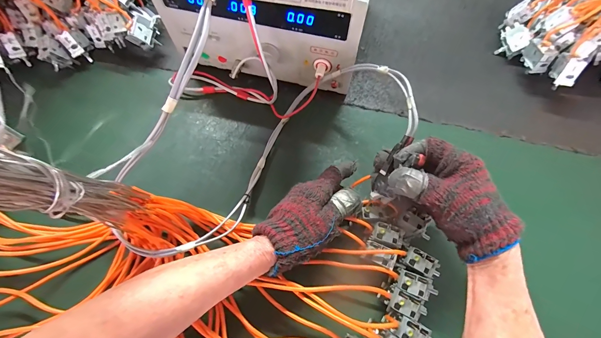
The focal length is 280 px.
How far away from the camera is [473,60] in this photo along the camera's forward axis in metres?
0.530

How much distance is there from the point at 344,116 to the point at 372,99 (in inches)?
2.48

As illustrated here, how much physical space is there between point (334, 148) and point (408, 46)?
271 millimetres

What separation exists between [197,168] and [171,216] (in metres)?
0.114

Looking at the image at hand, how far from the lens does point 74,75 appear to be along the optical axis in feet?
1.672

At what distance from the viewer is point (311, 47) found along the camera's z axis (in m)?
0.422

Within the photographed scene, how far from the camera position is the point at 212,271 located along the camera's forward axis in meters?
0.277

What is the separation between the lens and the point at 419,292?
1.066 ft

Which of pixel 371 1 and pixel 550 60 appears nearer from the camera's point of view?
pixel 550 60

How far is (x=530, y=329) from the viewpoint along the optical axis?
0.245 metres

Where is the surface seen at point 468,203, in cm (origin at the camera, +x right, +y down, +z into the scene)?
(16.8, 3.4, 27.6)

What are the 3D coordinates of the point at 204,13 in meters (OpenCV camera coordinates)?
(-0.097, -0.158, 0.279)

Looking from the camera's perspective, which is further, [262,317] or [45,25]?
[45,25]

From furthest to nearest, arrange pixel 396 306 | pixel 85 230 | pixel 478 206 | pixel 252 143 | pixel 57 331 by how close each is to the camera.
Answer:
pixel 252 143 → pixel 85 230 → pixel 396 306 → pixel 478 206 → pixel 57 331

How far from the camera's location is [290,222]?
0.320m

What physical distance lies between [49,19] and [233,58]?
36.5 centimetres

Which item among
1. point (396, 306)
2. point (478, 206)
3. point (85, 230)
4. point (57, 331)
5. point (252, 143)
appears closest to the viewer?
point (57, 331)

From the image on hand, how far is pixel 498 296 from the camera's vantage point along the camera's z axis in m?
0.261

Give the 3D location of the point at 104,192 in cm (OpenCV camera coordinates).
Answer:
(-16.7, 2.0, 23.4)

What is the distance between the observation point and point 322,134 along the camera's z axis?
467 millimetres

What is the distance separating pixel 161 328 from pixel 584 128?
0.678 meters

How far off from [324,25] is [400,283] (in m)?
0.352
